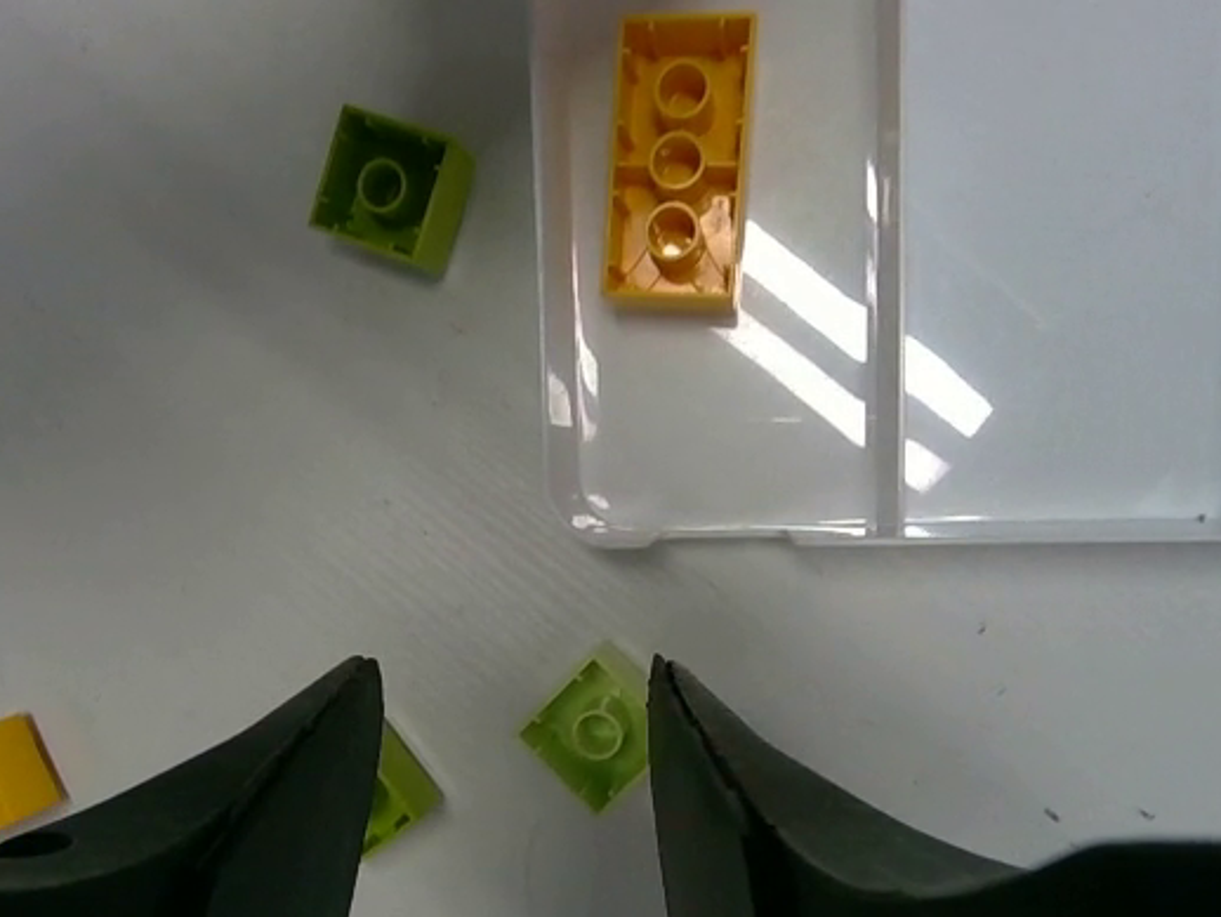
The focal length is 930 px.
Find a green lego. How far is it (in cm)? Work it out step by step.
Pixel: (392, 199)
Opposite edges: (326, 168), (463, 212)
Size in pixels = √((463 − 326)² + (212 − 168)²) = 144 px
Actual size ≈ 3.6 cm
Depth = focal length × actual size / size in pixels = 930 × 3.6 / 144 = 23.2 cm
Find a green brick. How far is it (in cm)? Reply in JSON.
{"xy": [406, 795], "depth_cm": 25.6}
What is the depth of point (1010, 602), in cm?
23.2
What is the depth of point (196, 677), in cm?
28.5
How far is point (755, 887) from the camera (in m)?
0.075
